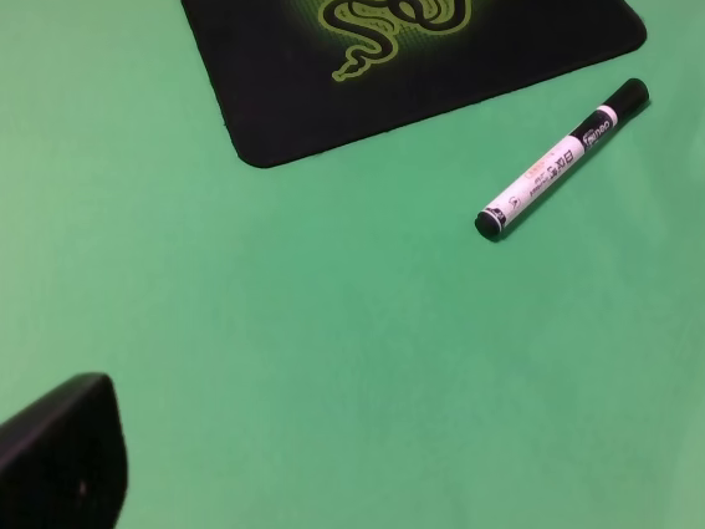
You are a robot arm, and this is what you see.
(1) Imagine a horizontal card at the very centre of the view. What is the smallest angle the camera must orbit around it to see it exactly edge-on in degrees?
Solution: 60
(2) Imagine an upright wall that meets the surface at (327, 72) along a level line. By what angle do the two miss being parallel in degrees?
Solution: 89
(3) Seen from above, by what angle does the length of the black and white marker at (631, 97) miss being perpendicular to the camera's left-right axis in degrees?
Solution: 50
